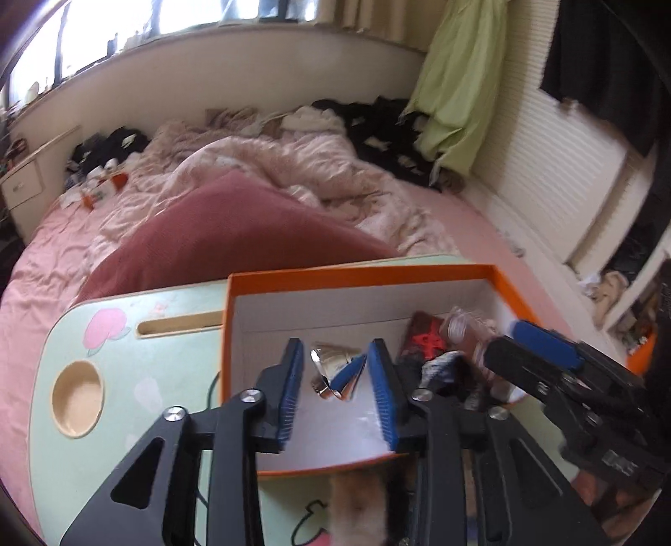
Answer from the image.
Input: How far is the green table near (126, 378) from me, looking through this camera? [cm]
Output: 15.1 cm.
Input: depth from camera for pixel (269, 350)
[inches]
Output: 7.7 in.
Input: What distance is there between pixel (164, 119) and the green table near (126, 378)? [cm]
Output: 123.2 cm.
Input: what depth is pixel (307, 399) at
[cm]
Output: 17.2 cm.
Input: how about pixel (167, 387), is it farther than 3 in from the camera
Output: Yes.
